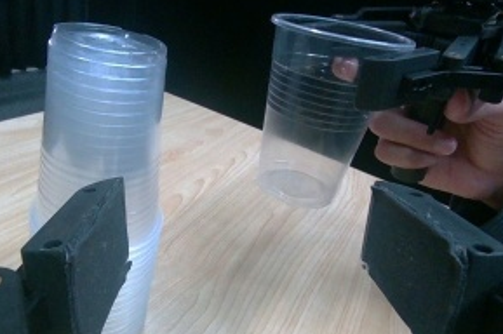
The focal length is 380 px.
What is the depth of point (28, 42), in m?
2.17
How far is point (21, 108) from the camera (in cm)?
181.9
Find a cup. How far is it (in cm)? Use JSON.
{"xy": [314, 119], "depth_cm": 19.5}
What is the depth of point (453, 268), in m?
0.07
